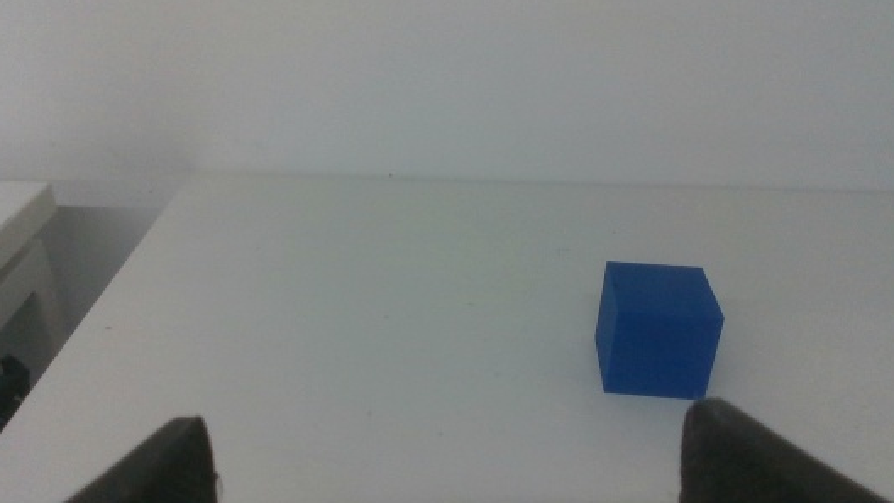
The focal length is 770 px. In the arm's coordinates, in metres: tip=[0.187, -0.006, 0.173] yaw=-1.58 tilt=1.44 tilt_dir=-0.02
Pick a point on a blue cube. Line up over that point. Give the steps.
Blue cube: at (661, 317)
Where the gripper would land: below the picture
Offset right in the picture ≈ 0.112 m
Offset up in the picture ≈ 0.216 m
Picture right, in the arm's axes = (cos(yaw), sin(yaw)) = (cos(-1.58), sin(-1.58)) = (-0.009, -1.000)
Picture up, in the arm's axes = (-sin(yaw), cos(yaw)) = (1.000, -0.009)
Move = offset right · picture right + offset up · picture up = 0.112 · (-0.009, -1.000) + 0.216 · (1.000, -0.009) = (0.215, -0.114) m
New position = tip + move = (0.187, -0.006) + (0.215, -0.114) = (0.402, -0.120) m
Length of the move = √(0.215² + (-0.114)²) = 0.243 m
Lined up before moving (within 0.02 m)? 0.243 ≥ 0.02, so no
